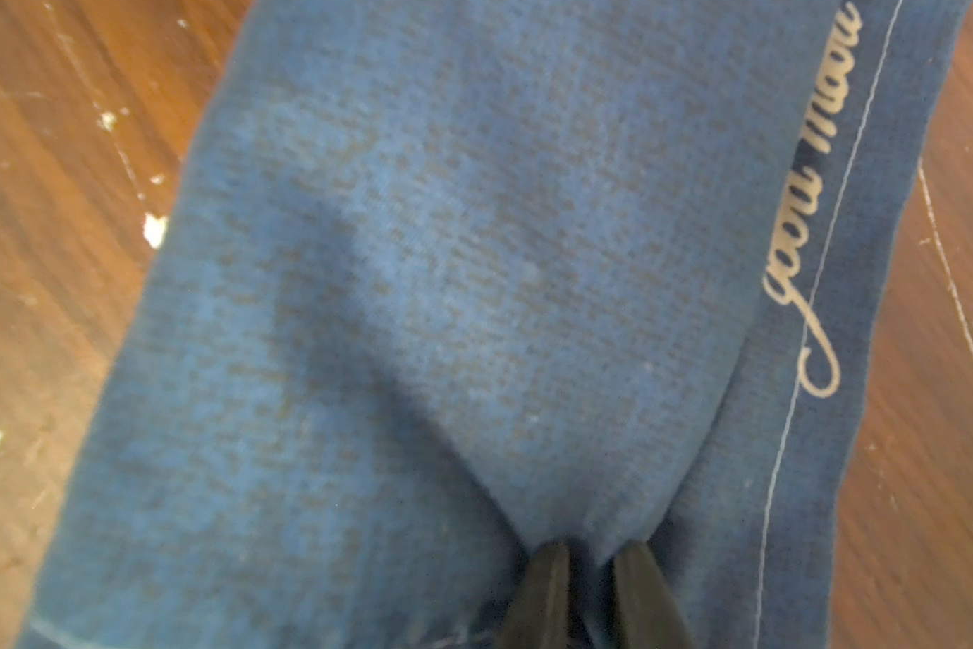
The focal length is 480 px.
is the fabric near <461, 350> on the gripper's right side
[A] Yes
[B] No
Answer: B
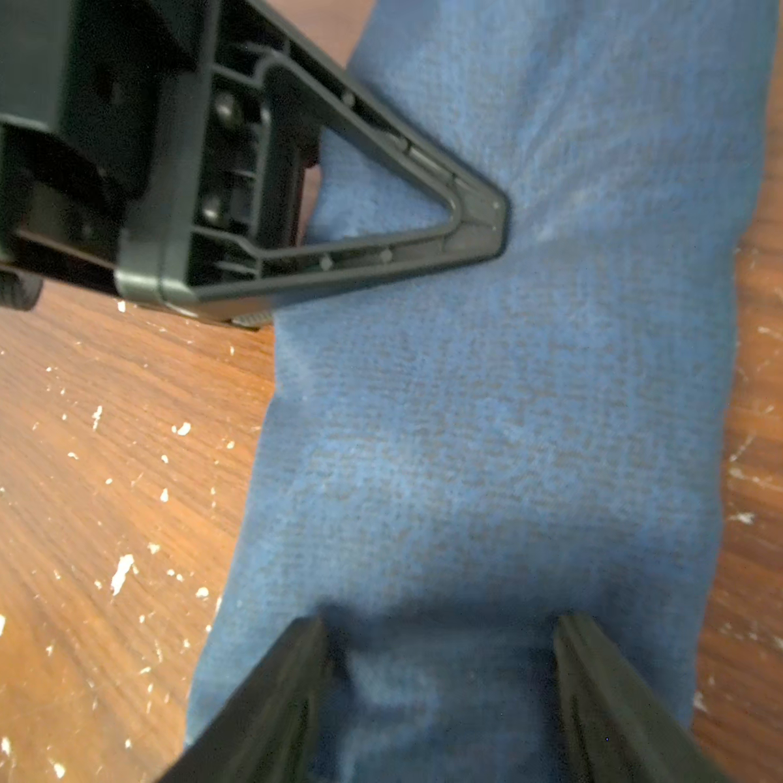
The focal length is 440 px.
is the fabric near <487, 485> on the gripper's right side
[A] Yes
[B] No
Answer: A
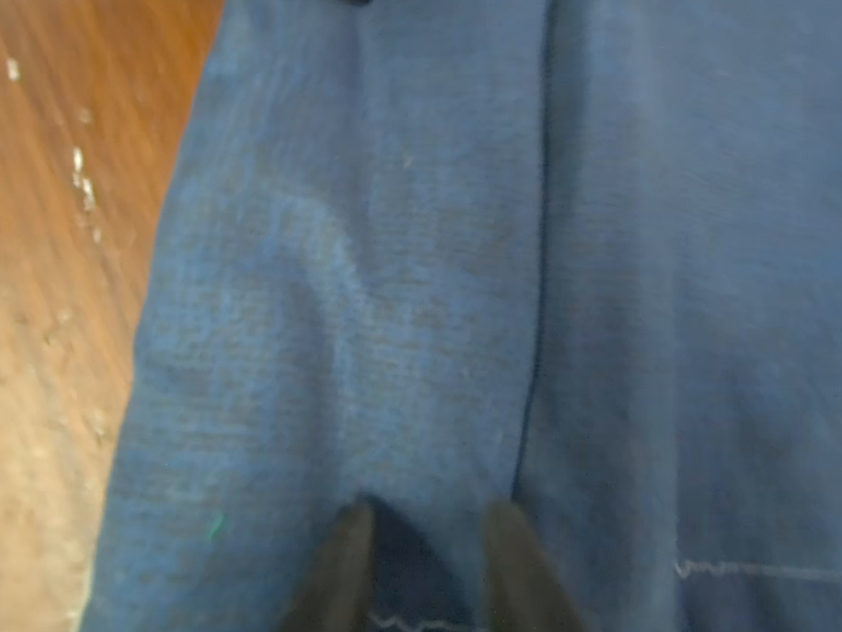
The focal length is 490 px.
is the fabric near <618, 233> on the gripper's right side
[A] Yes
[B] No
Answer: A
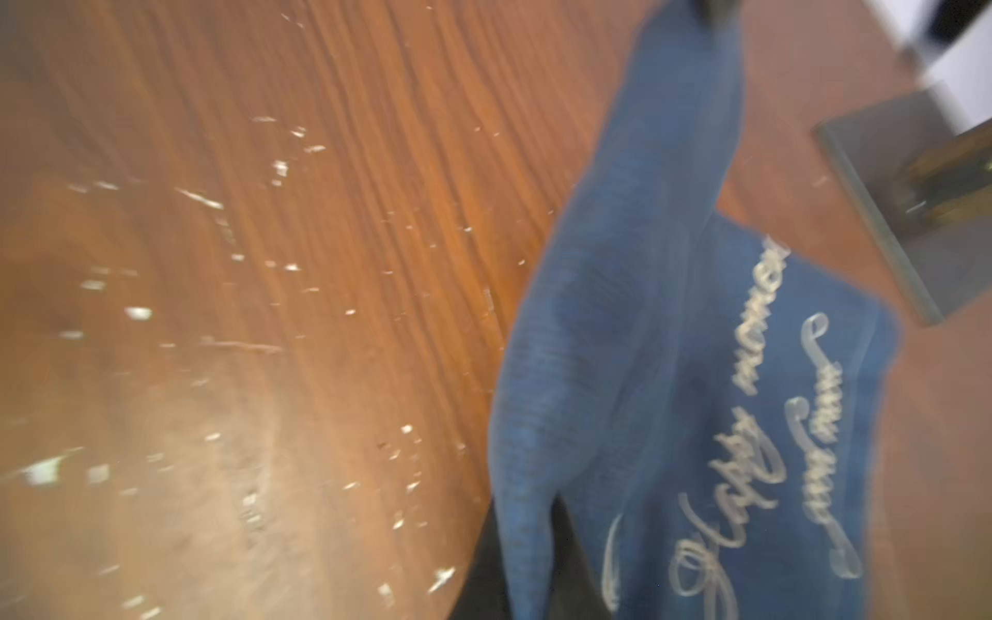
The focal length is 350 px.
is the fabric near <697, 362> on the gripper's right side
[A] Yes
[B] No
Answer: A
